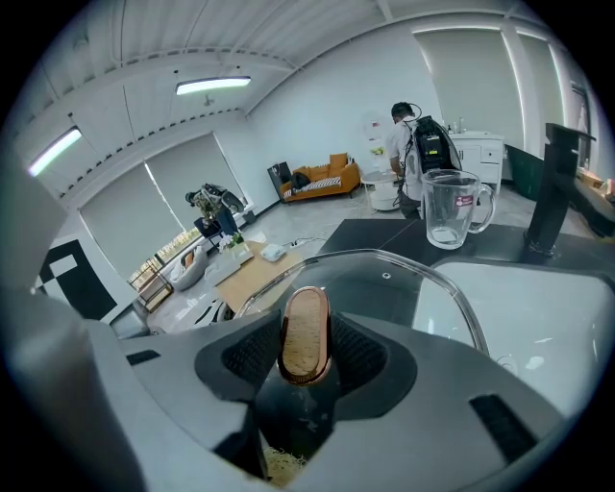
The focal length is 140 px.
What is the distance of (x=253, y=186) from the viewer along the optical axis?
141.09 inches

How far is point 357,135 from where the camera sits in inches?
84.69

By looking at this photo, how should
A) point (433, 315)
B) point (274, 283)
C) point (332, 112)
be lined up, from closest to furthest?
point (433, 315) → point (274, 283) → point (332, 112)

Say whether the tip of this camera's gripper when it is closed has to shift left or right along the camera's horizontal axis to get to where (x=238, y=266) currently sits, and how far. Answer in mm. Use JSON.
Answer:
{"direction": "left", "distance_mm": 480}

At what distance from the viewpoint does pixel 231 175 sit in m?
3.25

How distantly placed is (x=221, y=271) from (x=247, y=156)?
3.57 m

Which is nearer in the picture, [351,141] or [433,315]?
[433,315]

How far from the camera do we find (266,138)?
3.17 metres

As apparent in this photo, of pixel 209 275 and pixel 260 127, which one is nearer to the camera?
pixel 209 275

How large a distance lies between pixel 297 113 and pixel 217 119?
2036 millimetres

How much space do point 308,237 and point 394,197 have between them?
3.895 feet

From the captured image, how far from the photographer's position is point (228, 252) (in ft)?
3.57

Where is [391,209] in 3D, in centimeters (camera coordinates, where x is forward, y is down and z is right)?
(172.1, -43.4, 110.5)

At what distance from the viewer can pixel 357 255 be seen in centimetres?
22.5

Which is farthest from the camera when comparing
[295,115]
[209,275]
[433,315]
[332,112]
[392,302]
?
[295,115]

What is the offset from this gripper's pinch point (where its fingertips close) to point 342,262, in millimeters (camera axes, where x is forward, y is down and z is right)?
(120, -22, 64)

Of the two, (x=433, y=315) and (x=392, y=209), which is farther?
(x=392, y=209)

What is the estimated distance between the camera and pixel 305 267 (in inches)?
9.86

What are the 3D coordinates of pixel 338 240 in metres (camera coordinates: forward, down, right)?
(0.296, -0.005, 0.065)

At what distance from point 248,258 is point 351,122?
107.92 inches

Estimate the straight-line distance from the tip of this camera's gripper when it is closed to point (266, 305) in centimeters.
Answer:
13.1

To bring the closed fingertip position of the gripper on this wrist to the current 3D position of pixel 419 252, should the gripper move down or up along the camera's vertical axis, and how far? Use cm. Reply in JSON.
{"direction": "up", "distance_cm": 3.9}

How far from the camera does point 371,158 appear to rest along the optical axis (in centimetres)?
229.1

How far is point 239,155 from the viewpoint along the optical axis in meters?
3.20

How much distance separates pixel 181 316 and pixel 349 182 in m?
3.37

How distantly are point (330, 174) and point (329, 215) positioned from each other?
1110mm

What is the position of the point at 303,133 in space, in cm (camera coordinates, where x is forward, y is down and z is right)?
(265.0, -233.6, -8.3)
